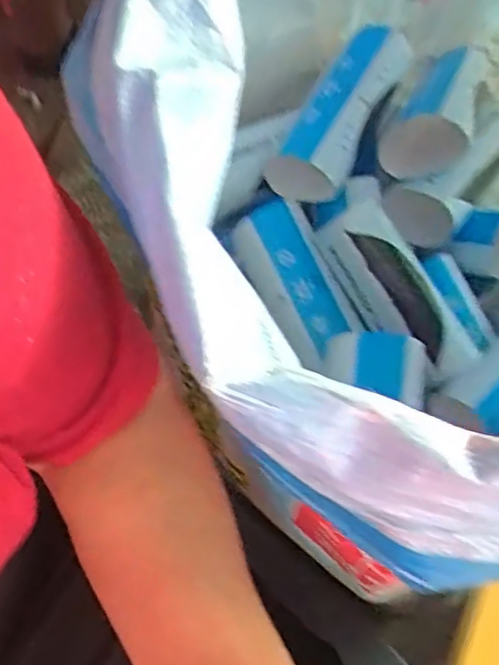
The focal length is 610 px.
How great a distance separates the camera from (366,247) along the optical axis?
0.381m

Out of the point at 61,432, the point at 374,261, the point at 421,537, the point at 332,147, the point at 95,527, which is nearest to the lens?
the point at 421,537

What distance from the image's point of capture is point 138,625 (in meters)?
0.228

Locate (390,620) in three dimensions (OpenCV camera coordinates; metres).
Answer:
(0.124, 0.253, 0.520)

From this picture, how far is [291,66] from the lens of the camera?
19.33 inches

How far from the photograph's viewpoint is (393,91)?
0.444 metres

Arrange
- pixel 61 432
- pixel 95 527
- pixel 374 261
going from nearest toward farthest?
1. pixel 61 432
2. pixel 95 527
3. pixel 374 261

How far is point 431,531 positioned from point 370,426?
0.138ft

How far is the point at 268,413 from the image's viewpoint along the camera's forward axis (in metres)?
0.161

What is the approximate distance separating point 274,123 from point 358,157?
0.218 feet

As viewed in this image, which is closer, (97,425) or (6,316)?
(6,316)

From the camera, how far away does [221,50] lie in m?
0.255

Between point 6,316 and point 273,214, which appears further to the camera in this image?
point 273,214

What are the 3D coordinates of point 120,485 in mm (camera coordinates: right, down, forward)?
(-53, 63, 242)

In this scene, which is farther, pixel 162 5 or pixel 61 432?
pixel 162 5

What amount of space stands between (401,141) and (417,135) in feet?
0.034

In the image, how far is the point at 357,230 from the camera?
1.241 ft

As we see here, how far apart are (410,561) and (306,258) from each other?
24.3cm

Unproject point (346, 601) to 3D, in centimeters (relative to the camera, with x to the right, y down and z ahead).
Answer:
(8.9, 24.7, 54.1)

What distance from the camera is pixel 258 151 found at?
1.423ft

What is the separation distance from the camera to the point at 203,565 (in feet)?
0.734

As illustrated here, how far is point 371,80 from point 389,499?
33.3cm

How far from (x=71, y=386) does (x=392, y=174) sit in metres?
0.296
